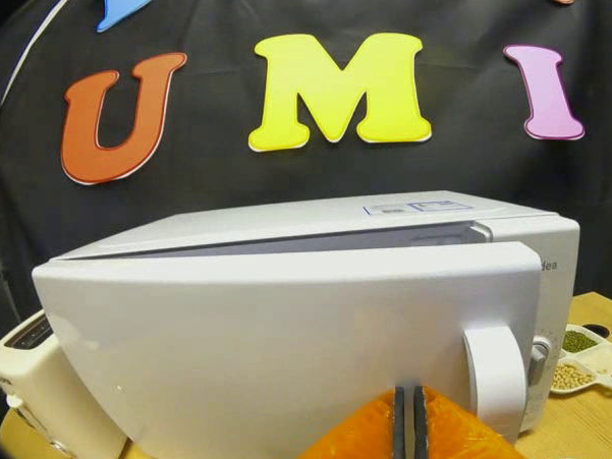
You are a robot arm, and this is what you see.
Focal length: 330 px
The depth of the door @ (277, 350) is 12.8 cm.
Between the point at (513, 170) and the point at (514, 185), the distance is 3.7 cm.
The point at (490, 404) and the door @ (277, 350) are 9.0 cm apart.
The range from the camera to the point at (552, 429) is 19.0 cm.
The point at (490, 404) sits 9.2 cm from the camera.
The point at (514, 185) appears at a camera distance of 55.8 cm.
